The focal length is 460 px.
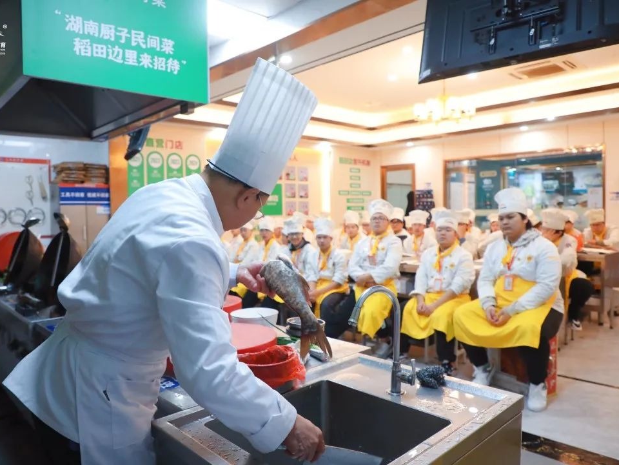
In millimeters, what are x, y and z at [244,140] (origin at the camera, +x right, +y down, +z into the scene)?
(-167, -236, 1164)

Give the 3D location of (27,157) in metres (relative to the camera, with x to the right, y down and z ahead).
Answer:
(-3.71, -0.99, 5.90)

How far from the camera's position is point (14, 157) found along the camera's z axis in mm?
5803

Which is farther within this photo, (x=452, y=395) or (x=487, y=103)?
(x=487, y=103)

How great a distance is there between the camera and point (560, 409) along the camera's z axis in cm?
326

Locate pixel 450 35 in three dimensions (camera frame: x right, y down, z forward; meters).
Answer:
(0.74, -1.03, 2.41)

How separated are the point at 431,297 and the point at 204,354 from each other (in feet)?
11.5

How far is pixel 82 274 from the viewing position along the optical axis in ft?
3.68

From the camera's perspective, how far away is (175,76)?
209 centimetres

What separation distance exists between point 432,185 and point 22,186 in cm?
781

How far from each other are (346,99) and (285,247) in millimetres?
3390

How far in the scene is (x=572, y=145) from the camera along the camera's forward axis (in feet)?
27.5

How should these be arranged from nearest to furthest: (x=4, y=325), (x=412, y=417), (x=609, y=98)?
(x=412, y=417), (x=4, y=325), (x=609, y=98)

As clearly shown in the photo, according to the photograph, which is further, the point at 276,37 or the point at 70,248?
the point at 276,37

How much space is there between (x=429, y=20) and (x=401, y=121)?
695 centimetres

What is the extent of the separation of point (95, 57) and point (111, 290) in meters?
1.26

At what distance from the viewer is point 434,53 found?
2.47m

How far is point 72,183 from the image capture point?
20.2 ft

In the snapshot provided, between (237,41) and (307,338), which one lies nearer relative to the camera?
(307,338)

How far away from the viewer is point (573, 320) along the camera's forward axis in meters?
5.29

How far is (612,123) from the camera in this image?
8.01 m

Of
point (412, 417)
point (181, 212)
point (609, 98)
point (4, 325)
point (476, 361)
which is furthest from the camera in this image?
point (609, 98)

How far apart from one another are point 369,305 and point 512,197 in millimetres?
1541
